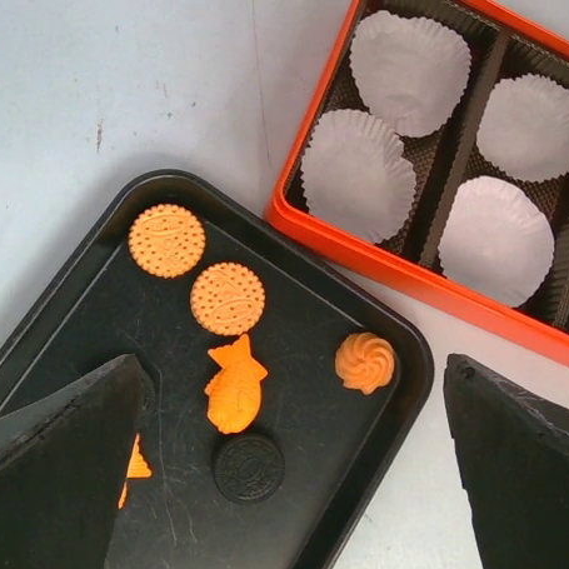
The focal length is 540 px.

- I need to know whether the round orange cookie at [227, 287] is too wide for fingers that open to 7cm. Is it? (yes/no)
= No
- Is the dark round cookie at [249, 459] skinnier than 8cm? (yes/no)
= Yes
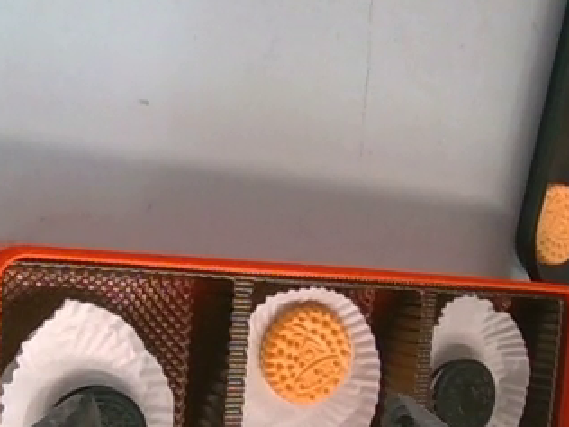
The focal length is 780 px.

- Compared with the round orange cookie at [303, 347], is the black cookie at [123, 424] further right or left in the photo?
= left
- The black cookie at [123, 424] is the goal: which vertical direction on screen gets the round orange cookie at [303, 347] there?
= down
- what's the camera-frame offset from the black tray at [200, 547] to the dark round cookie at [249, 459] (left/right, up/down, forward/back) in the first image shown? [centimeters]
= right 3.1, up 5.5, forward 0.3
